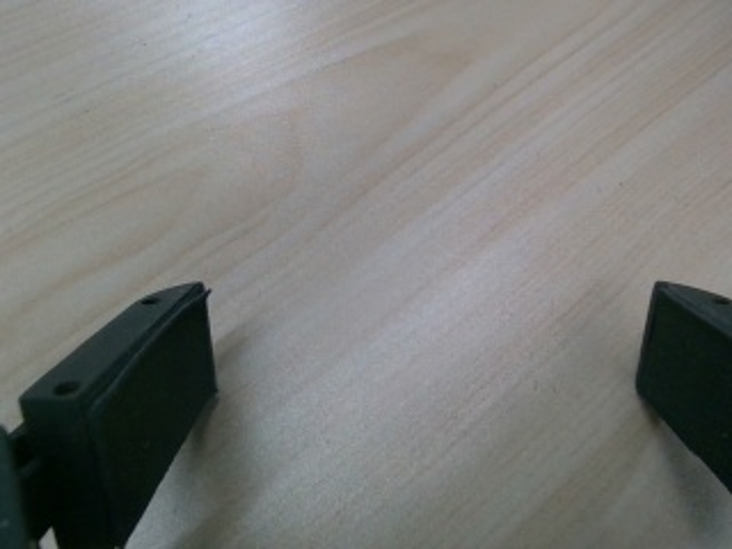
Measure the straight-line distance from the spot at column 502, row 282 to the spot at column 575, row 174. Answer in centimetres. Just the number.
3.9

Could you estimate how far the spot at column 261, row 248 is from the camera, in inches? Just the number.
4.7

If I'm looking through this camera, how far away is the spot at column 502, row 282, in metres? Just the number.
0.114

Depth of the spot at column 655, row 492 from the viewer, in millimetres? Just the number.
93

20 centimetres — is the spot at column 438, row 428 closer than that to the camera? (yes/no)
yes

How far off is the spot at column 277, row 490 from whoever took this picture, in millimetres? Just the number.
95

